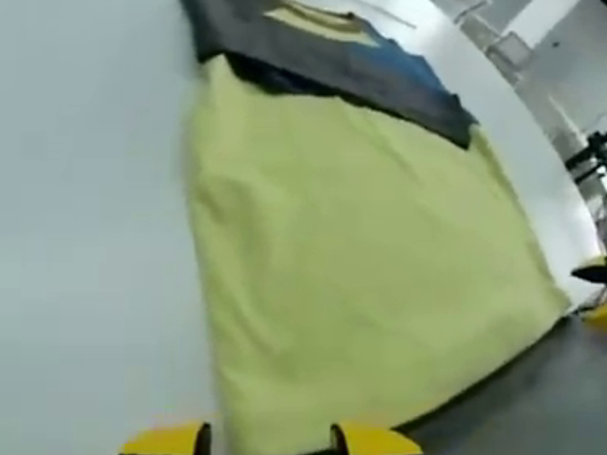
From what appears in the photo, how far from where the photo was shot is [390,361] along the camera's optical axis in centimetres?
16.1

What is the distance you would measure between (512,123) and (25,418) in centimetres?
74.7

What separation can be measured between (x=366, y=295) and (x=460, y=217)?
138 mm

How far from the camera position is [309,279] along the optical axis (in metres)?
0.17

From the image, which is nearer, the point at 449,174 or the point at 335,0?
the point at 449,174

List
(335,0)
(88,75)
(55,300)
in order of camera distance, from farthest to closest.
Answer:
1. (335,0)
2. (88,75)
3. (55,300)

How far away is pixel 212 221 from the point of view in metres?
0.16

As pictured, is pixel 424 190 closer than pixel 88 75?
No

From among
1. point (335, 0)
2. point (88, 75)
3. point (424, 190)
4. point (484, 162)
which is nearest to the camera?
point (88, 75)

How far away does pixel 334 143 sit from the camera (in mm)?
231

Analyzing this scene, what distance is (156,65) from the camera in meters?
0.20

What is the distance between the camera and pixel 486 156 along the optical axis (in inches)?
14.05

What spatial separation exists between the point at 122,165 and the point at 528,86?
5.41 metres

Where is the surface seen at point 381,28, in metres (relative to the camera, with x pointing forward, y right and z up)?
(0.460, 0.126, 0.312)

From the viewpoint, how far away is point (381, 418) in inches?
5.53

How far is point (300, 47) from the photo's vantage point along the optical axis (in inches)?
11.25

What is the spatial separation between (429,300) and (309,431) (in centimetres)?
11.3

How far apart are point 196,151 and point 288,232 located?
6.4 cm

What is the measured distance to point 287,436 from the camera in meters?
0.12

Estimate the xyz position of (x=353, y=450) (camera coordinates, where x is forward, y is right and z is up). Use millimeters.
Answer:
(82, 16, -63)

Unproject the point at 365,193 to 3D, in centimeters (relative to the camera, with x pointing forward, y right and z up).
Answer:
(21.8, 4.0, 2.2)

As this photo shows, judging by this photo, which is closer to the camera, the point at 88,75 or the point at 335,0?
the point at 88,75

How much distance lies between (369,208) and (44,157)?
0.19 metres
